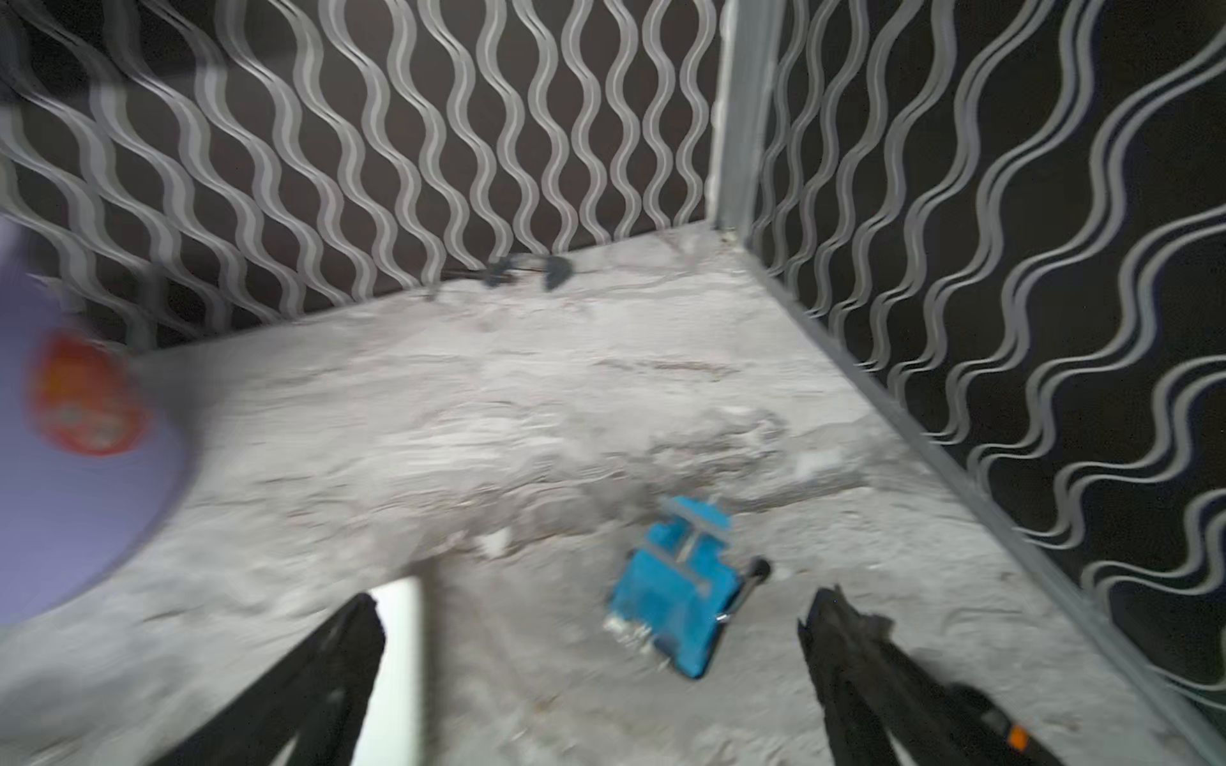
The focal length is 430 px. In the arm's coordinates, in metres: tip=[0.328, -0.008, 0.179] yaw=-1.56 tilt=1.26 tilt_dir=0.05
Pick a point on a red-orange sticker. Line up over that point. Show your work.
Red-orange sticker: pixel (87, 408)
Where the gripper would land: (634, 743)
Offset right in the image ≈ -0.333 m
Offset up in the image ≈ 0.146 m
Image right, in the arm's axes = (cos(yaw), sin(yaw)) = (cos(-1.56), sin(-1.56)) = (0.011, -1.000)
Image up, in the arm's axes = (-sin(yaw), cos(yaw)) = (1.000, 0.011)
Move = offset right · image right + offset up · image up = -0.333 · (0.011, -1.000) + 0.146 · (1.000, 0.011) = (0.142, 0.335) m
New position = tip + move = (0.328, -0.008) + (0.142, 0.335) = (0.470, 0.327) m
Length of the move = √(0.142² + 0.335²) = 0.364 m
Lined up before the move (within 0.02 m)? 0.364 ≥ 0.02, so no
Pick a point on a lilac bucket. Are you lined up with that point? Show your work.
Lilac bucket: pixel (91, 450)
Where the gripper would land: (634, 743)
Offset right in the image ≈ -0.335 m
Offset up in the image ≈ 0.129 m
Image right, in the arm's axes = (cos(yaw), sin(yaw)) = (cos(-1.56), sin(-1.56)) = (0.011, -1.000)
Image up, in the arm's axes = (-sin(yaw), cos(yaw)) = (1.000, 0.011)
Move = offset right · image right + offset up · image up = -0.335 · (0.011, -1.000) + 0.129 · (1.000, 0.011) = (0.125, 0.336) m
New position = tip + move = (0.328, -0.008) + (0.125, 0.336) = (0.453, 0.328) m
Length of the move = √(0.125² + 0.336²) = 0.358 m
Lined up (within 0.02 m)? 0.358 ≥ 0.02, so no
